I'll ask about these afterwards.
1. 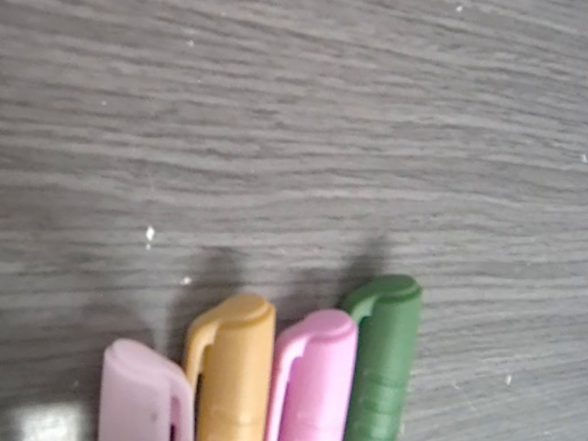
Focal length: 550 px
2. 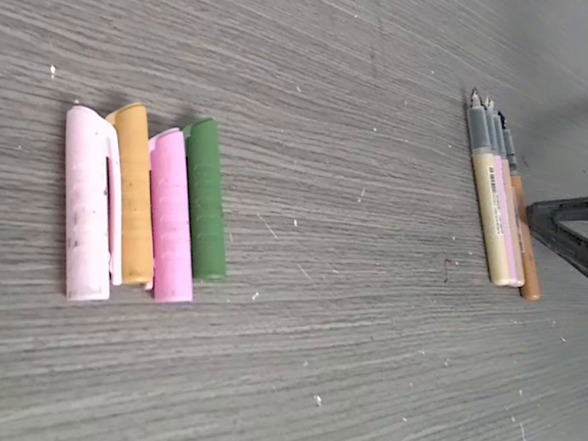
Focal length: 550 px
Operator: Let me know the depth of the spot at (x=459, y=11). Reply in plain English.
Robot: Around 458 mm.
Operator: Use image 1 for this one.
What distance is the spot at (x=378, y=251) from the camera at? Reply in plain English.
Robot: Depth: 143 mm.
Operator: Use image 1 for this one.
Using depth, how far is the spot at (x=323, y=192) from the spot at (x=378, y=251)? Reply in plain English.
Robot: It's about 24 mm.
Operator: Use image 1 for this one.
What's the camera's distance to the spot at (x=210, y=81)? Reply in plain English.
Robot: It's 103 mm away.
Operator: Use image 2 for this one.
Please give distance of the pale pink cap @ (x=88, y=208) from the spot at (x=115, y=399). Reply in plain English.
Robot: It comes to 60 mm.
